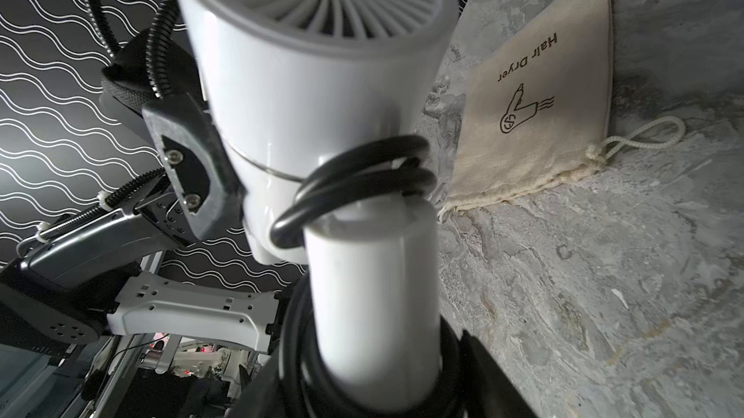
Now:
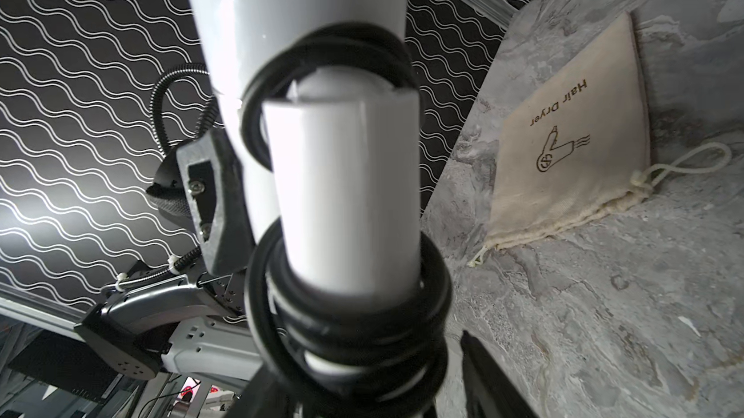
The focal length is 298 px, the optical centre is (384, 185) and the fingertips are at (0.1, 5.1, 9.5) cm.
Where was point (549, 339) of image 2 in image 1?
[496, 301]
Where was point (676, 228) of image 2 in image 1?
[622, 202]
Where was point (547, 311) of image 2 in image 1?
[496, 274]
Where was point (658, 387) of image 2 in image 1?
[585, 351]
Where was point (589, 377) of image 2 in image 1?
[527, 338]
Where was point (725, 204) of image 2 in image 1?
[670, 182]
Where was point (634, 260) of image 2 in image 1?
[580, 232]
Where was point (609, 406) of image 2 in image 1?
[541, 365]
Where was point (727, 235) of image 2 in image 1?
[666, 214]
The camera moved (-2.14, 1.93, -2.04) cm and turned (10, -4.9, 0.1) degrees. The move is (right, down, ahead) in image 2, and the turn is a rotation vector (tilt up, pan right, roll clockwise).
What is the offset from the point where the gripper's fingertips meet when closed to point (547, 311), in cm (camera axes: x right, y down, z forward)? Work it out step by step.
In image 1: (496, 274)
Lens distortion: small, but non-square pixels can throw off triangulation
Depth ≈ 29.4 cm
Right of the camera ≈ 16.1 cm
Down from the camera ≈ 11.6 cm
From the fingertips = (right, down, depth) - fingertips = (16.1, 11.6, 29.4) - (0.1, 5.1, 9.5) = (16.0, 6.5, 19.9) cm
Between the fingers? no
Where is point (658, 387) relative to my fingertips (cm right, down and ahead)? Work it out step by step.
In image 1: (585, 351)
Lens distortion: small
With the camera's turn undone = (585, 351) rotated by (-10, 4.9, -0.1) degrees = (656, 443)
Disparity in y = 443 - 387 = 56 px
Pixels from centre = 443 - 185 = 258 px
Depth = (focal length × move down - pixels from centre × move ahead) / disparity = (298 × 1.93 - 258 × (-2.04)) / 56 = (575.14 - (-526.32)) / 56 = 1101.46 / 56 = 19.7 cm
Right of the camera ≈ 18.2 cm
Down from the camera ≈ 12.5 cm
From the fingertips = (right, down, depth) - fingertips = (18.2, 12.5, 19.7) - (0.1, 5.1, 9.5) = (18.1, 7.4, 10.2) cm
Between the fingers? no
